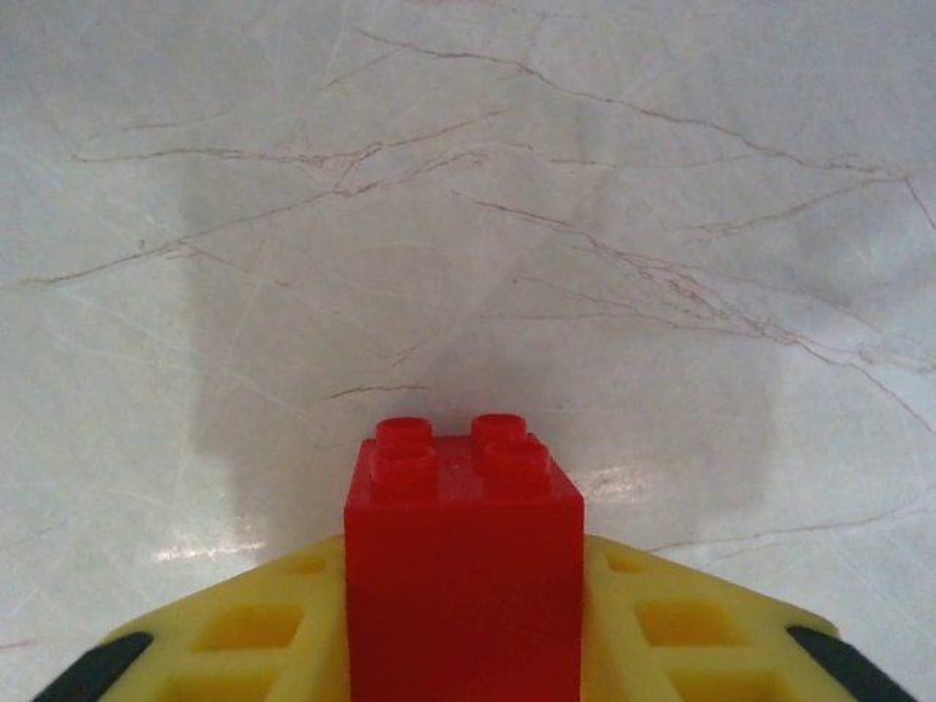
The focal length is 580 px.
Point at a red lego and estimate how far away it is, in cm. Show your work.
Position in the image: (462, 525)
Opposite edges: (345, 557), (582, 557)
Apparent span = 582 - 345 = 237 px
Real span ≈ 3.1 cm
Depth = focal length * real span / apparent span = 580 * 3.1 / 237 = 7.6 cm
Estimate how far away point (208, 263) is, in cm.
9.6
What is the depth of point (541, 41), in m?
0.10
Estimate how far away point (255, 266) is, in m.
0.10
